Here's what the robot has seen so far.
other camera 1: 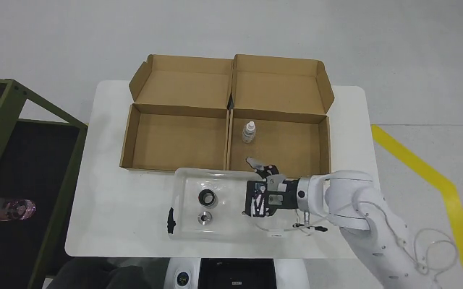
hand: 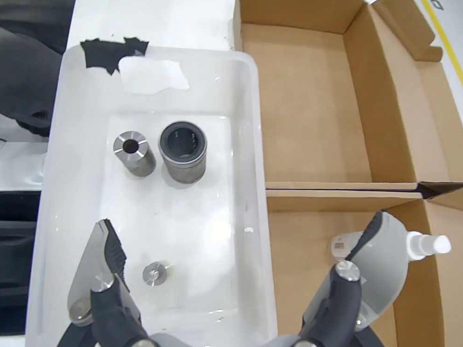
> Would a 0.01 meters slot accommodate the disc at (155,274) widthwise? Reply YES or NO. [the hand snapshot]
NO.
